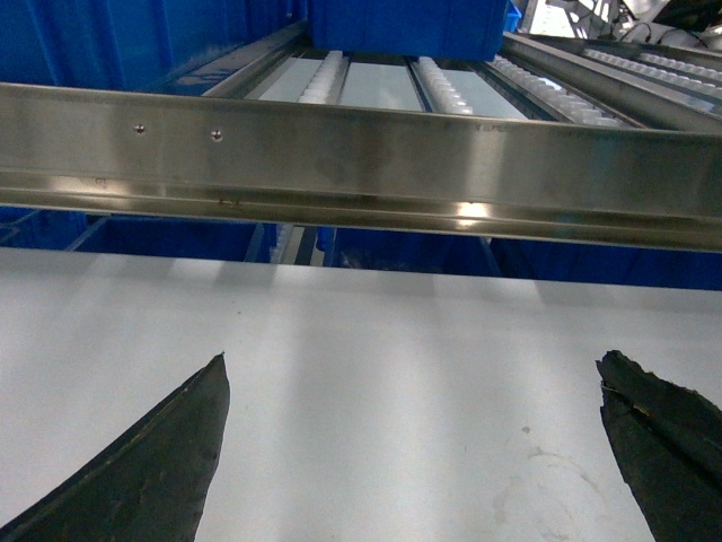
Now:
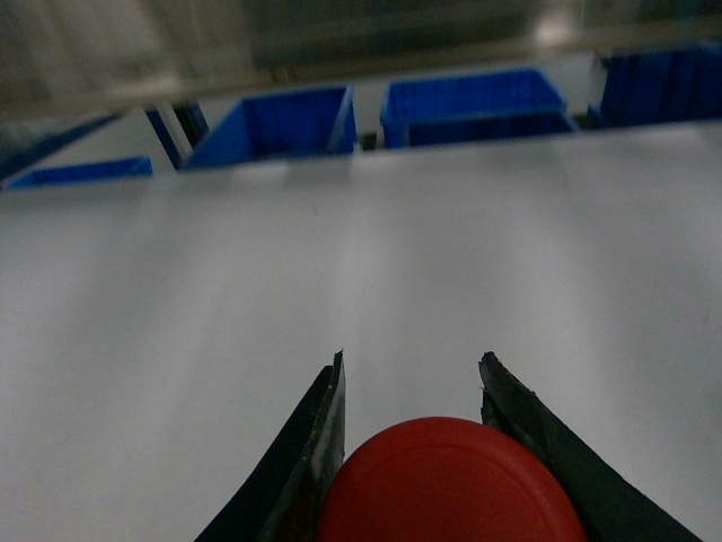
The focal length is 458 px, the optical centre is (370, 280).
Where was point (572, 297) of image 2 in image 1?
[422, 413]
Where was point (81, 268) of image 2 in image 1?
[19, 339]
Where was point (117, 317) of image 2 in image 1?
[50, 392]
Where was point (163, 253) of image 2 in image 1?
[99, 334]
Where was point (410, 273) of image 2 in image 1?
[306, 380]
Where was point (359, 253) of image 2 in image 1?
[269, 356]
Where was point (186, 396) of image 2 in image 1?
hidden
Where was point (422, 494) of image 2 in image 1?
out of view
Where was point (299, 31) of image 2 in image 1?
[244, 184]
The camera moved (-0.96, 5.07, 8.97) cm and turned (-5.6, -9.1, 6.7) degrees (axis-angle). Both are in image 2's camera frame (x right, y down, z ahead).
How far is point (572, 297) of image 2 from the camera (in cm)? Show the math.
Same point in image 1: (422, 413)
Lens distortion: small
Without the rotation = (422, 413) rotated by (5.6, 9.1, -6.7) degrees = (508, 358)
Shift in x = 508 − 572 = -64 px
Pixels from centre = 508 − 370 = 138 px
Depth = (focal length × move right − pixels from centre × move ahead) ÷ shift = (458 × (-0.96) − 138 × 8.97) ÷ (-64) = (-439.68 − 1237.86) ÷ (-64) = -1677.54 ÷ (-64) = 26.2 cm
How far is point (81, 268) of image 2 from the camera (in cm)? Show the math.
Same point in image 1: (19, 339)
Lens distortion: small
Without the rotation = (19, 339) rotated by (5.6, 9.1, -6.7) degrees = (131, 323)
Shift in y = 323 − 268 = 55 px
Pixels from centre = 323 − 280 = 43 px
Depth = (focal length × move down − pixels from centre × move ahead) ÷ shift = (458 × 5.07 − 43 × 8.97) ÷ 55 = (2322.06 − 385.71) ÷ 55 = 1936.35 ÷ 55 = 35.2 cm
